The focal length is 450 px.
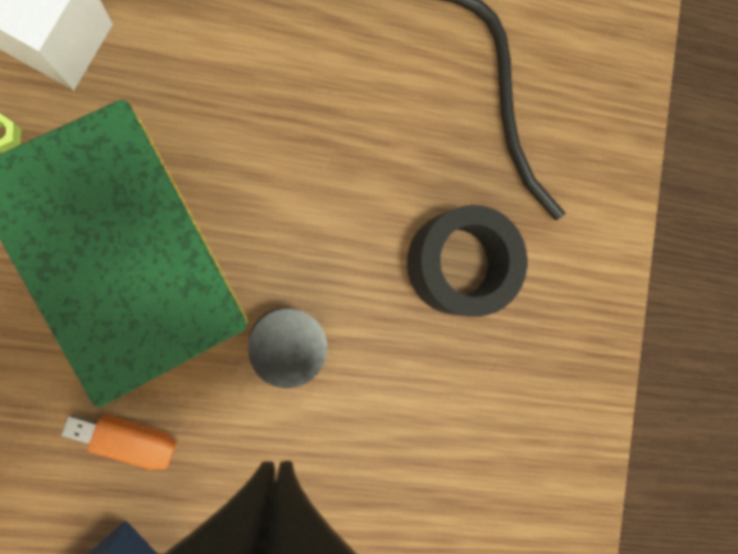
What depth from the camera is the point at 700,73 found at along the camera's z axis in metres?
1.06

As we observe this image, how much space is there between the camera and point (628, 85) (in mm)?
251

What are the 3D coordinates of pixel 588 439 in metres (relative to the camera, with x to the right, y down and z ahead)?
(0.106, 0.081, 0.238)

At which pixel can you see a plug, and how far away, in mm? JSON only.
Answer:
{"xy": [122, 440], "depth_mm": 168}

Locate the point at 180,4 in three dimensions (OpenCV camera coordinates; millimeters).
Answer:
(-85, -121, 193)

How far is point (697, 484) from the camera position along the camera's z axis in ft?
3.37

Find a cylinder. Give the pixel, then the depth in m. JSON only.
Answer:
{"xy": [287, 348], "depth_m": 0.180}

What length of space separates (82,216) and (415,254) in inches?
5.37

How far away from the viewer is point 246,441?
0.635 feet

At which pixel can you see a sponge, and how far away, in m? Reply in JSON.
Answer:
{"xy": [108, 250], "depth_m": 0.156}

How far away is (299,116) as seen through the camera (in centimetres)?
20.5

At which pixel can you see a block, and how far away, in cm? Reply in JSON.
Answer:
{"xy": [35, 21], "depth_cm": 14.9}

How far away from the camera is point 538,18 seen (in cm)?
23.9

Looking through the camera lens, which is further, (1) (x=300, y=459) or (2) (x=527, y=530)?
(2) (x=527, y=530)

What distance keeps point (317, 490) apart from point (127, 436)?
8.7 cm

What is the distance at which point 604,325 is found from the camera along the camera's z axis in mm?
242

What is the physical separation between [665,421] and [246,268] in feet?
3.58

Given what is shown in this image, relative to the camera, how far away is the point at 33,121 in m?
0.17

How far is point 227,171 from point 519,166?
138mm
